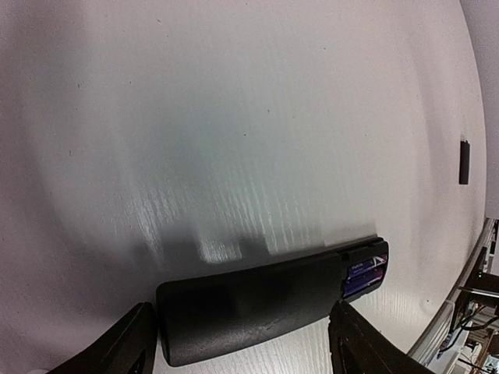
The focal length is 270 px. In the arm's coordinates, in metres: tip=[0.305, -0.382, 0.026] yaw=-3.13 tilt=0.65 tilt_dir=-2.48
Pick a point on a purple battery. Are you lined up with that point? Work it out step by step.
Purple battery: at (361, 268)
Going straight down, the gripper lands at: (231, 310)
Gap right in the image ≈ 0.086 m
Gap up in the image ≈ -0.002 m
Image right, in the arm's axes = (cos(yaw), sin(yaw)) = (cos(-3.13), sin(-3.13)) = (-1.000, -0.012)
Image up, in the arm's axes = (-sin(yaw), cos(yaw)) = (0.012, -1.000)
Move = gap right · image right + gap up · image up = 0.086 · (-1.000, -0.012) + (-0.002) · (0.012, -1.000) = (-0.086, 0.001) m
Goal = tip + move = (0.305, -0.382) + (-0.086, 0.001) = (0.219, -0.381) m
Distance to move = √((-0.086)² + 0.001²) = 0.086 m
Lined up (within 0.02 m)? 0.086 ≥ 0.02, so no
